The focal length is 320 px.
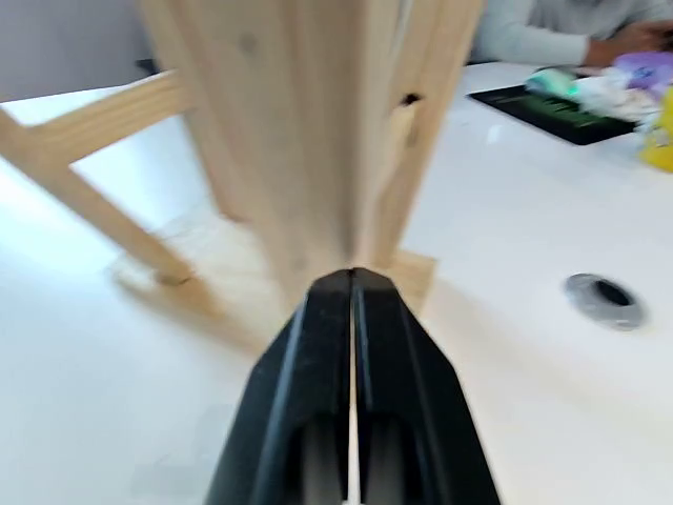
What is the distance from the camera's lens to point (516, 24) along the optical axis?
78.4cm

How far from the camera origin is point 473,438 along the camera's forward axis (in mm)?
54

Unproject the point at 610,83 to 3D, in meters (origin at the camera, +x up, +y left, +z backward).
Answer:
(0.325, -0.474, -0.559)

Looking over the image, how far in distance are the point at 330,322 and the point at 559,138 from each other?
58.4 cm

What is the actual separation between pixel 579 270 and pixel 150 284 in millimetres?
378

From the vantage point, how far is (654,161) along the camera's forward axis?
432 mm

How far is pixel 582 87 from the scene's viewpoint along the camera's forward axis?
0.577 metres

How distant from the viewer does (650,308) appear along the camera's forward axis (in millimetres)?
260

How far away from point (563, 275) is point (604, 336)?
6.4cm

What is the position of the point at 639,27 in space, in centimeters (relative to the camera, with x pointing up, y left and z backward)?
(56.7, -70.4, -72.6)

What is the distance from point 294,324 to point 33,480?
22.3cm

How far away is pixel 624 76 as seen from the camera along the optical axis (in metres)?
0.562

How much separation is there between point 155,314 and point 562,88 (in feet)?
2.472

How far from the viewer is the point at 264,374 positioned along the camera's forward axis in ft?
0.204

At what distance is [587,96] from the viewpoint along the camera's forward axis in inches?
22.30

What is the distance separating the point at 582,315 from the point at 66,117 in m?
0.359

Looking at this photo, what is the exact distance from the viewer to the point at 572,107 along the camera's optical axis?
58.3 centimetres

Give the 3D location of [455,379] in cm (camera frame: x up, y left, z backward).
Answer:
(-2.2, -2.2, -6.2)
